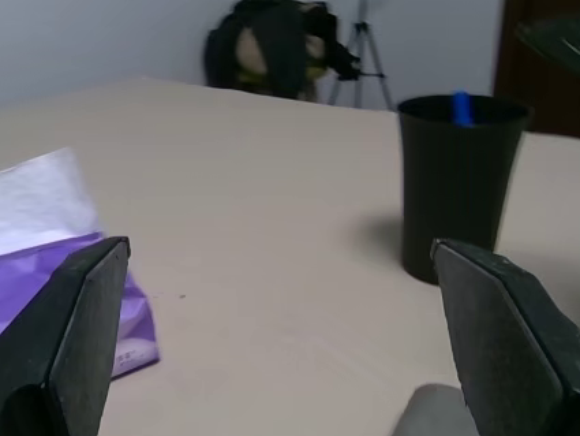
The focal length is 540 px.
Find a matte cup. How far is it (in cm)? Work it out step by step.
Location: (457, 186)
Endpoints: (402, 189), (507, 186)
Size in pixels = sqrt((507 - 402)^2 + (189 - 186)^2) = 105 px
Actual size ≈ 6.7 cm
Depth = focal length * actual size / size in pixels = 540 * 6.7 / 105 = 34.5 cm
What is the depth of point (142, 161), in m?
0.653
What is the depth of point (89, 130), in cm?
80.5
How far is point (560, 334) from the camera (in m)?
0.083
